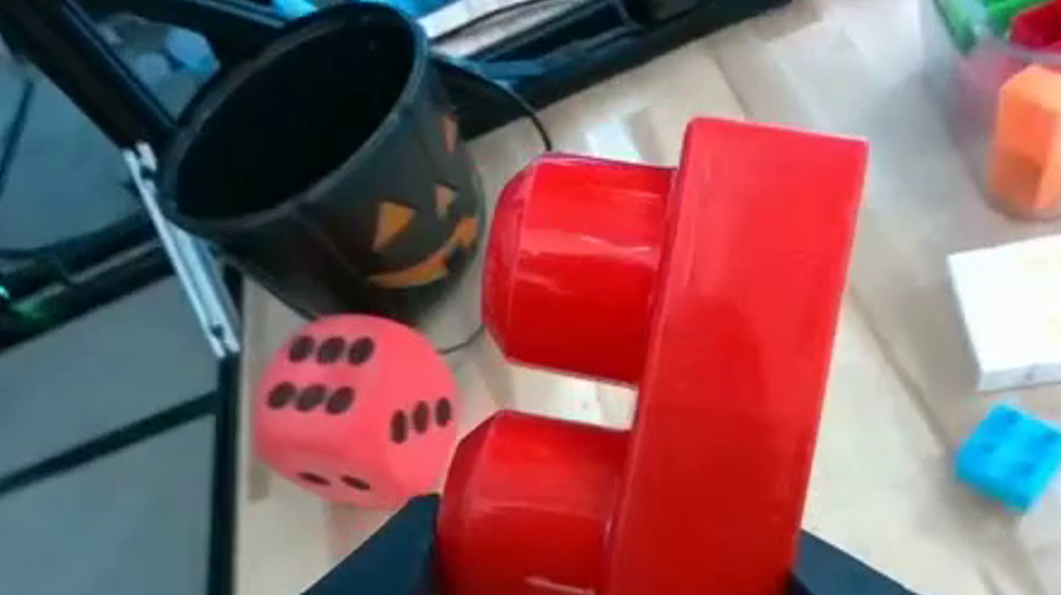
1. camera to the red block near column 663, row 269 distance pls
8.1 cm
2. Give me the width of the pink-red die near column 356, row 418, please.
10.8 cm
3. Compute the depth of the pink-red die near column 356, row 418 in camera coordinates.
37.7 cm
